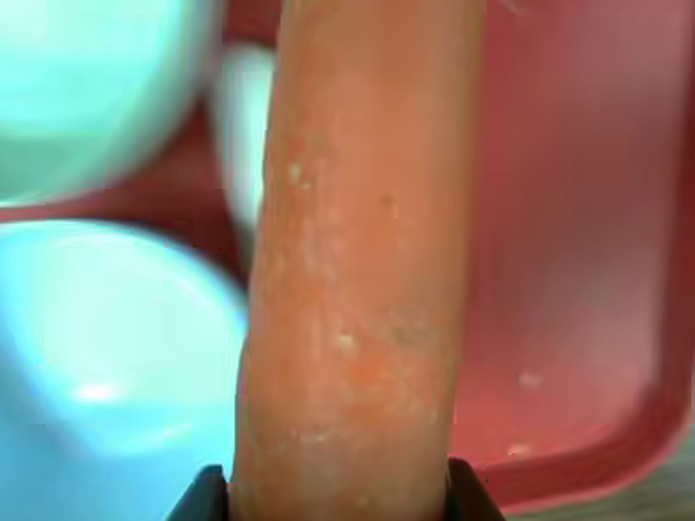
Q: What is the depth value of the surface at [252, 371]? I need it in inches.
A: 3.1 in
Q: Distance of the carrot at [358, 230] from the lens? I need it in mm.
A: 74 mm
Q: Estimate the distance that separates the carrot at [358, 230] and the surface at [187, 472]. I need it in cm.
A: 18.2 cm
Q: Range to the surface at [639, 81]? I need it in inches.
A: 8.3 in
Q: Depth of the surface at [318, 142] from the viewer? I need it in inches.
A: 3.0 in
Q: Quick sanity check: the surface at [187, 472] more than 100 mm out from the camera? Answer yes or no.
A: yes
